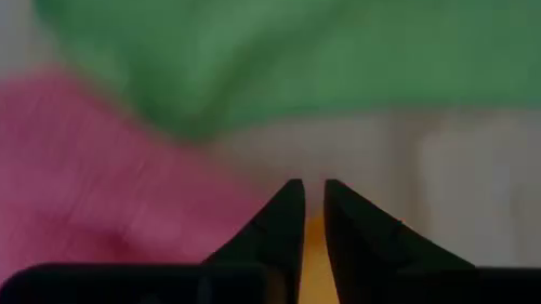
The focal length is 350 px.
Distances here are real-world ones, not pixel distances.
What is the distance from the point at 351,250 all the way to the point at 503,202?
132mm

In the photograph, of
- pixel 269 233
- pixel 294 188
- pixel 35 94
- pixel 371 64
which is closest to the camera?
pixel 269 233

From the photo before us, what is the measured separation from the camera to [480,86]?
0.526ft

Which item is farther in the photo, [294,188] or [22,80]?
[22,80]

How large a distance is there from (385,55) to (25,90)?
14.2 cm

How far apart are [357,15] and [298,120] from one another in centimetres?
5.3

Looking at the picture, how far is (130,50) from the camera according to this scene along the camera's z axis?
5.41 inches

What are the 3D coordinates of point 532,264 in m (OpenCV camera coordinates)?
(0.135, 0.058, 0.174)

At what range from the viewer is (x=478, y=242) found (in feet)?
0.55

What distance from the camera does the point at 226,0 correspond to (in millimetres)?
141

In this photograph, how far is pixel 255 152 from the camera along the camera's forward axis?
14.9 centimetres

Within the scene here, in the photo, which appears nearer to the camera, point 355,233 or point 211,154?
point 355,233

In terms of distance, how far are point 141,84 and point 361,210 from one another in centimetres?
10.1

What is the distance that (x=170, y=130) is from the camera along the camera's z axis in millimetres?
143

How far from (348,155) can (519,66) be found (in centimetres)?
9.7

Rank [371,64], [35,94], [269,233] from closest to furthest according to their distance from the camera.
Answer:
[269,233] < [35,94] < [371,64]

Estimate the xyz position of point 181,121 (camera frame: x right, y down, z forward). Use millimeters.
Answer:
(-36, -12, 143)

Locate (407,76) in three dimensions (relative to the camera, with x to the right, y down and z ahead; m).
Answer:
(0.062, -0.034, 0.155)

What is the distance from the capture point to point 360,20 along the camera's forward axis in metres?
0.15

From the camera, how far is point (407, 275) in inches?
2.13

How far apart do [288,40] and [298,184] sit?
0.237 ft

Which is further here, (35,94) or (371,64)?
(371,64)

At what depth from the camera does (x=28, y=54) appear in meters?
0.13
